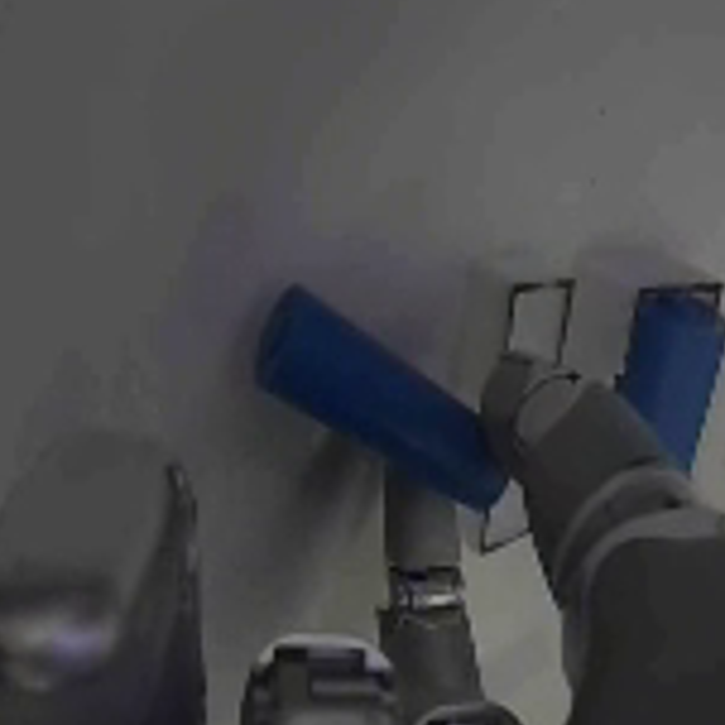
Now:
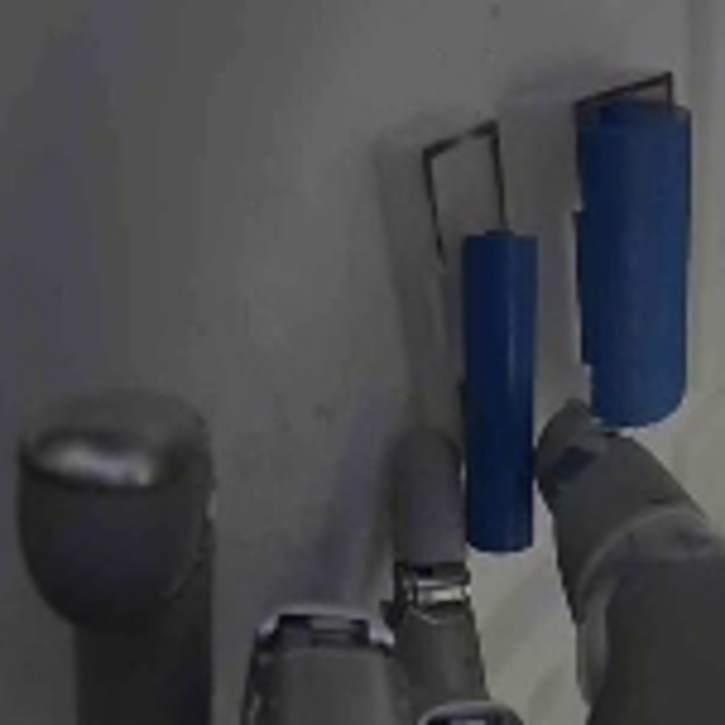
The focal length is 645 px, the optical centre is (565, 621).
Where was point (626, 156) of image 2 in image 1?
[669, 342]
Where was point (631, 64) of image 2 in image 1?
[692, 265]
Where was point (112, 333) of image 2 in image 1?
[230, 324]
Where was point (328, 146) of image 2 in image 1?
[438, 245]
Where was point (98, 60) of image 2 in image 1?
[286, 95]
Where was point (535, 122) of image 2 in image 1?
[604, 291]
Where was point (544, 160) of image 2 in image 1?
[604, 325]
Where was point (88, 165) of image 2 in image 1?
[253, 178]
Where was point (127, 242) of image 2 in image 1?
[264, 255]
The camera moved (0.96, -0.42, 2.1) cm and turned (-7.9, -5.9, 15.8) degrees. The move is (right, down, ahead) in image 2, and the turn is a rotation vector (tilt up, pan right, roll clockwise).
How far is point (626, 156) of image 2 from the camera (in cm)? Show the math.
Same point in image 1: (669, 342)
Lens distortion: too large to triangulate
Depth ≈ 12.3 cm
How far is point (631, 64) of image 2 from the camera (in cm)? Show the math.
Same point in image 1: (692, 265)
Lens distortion: too large to triangulate
Depth ≈ 15.2 cm
